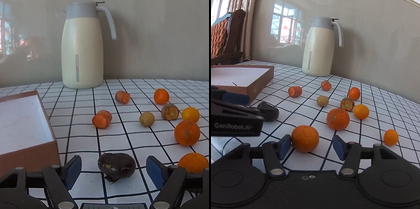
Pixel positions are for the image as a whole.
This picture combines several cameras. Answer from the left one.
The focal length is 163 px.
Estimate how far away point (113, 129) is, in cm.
28.5
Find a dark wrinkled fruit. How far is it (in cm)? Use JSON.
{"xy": [116, 166], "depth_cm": 16.7}
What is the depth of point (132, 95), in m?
0.44
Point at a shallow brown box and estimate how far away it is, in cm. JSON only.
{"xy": [5, 158], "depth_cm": 14.4}
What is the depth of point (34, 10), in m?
0.46
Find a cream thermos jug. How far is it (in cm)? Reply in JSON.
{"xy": [82, 48], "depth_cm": 42.6}
